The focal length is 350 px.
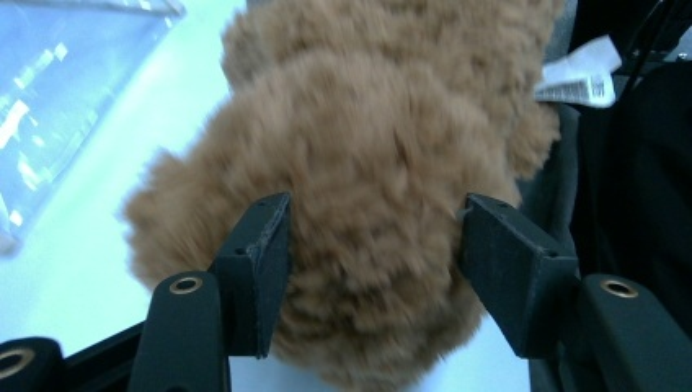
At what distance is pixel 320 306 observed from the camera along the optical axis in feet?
0.306

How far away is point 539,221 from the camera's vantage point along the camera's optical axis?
31.2cm

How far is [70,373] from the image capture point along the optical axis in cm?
5.6

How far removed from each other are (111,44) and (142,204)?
0.286 m

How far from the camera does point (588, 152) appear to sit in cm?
32.0

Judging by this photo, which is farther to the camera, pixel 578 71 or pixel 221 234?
pixel 578 71

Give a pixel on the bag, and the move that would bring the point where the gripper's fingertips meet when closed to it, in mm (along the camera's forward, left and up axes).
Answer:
(49, 90), offset (175, 252, 92)

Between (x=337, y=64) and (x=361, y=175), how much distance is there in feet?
0.152

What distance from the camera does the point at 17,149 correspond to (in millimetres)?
260

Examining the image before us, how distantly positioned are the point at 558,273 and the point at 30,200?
1.008ft

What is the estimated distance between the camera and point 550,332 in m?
0.072

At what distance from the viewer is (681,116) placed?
0.919ft

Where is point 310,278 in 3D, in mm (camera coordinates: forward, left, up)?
(93, 9, -22)

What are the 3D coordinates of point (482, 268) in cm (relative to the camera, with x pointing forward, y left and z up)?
(9.0, -3.5, -1.9)

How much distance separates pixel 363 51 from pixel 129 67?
25.1 centimetres

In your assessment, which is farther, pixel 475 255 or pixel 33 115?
pixel 33 115

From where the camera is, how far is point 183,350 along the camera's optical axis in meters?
0.049

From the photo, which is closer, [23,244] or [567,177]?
[23,244]
